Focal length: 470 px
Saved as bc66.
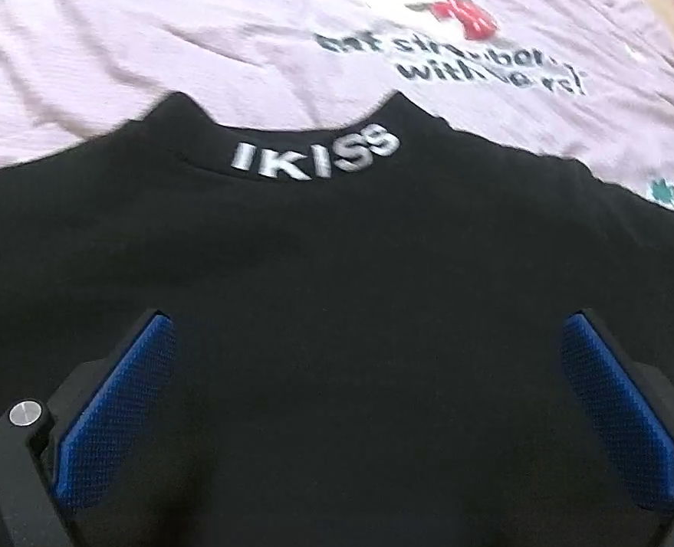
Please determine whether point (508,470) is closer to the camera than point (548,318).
Yes.

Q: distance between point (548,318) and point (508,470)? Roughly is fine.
~82 millimeters.

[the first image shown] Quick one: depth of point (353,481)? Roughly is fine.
~158 millimeters.

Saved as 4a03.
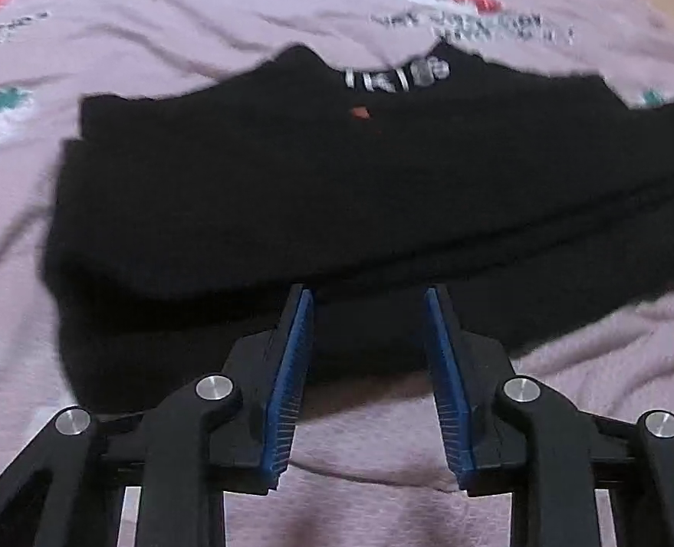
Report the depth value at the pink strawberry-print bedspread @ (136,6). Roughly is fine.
~349 millimeters.

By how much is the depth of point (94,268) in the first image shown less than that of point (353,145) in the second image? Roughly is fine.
85 millimeters.

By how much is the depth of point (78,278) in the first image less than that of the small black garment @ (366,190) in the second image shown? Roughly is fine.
69 millimeters.

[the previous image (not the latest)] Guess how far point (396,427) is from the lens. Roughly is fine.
~171 millimeters.

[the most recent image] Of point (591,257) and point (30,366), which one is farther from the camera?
Point (591,257).

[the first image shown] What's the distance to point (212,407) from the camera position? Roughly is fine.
~159 millimeters.

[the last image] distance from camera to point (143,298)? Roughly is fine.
~173 millimeters.

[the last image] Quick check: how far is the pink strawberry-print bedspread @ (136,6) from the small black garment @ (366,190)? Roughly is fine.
~300 millimeters.

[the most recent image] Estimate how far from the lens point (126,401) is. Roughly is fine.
~155 millimeters.

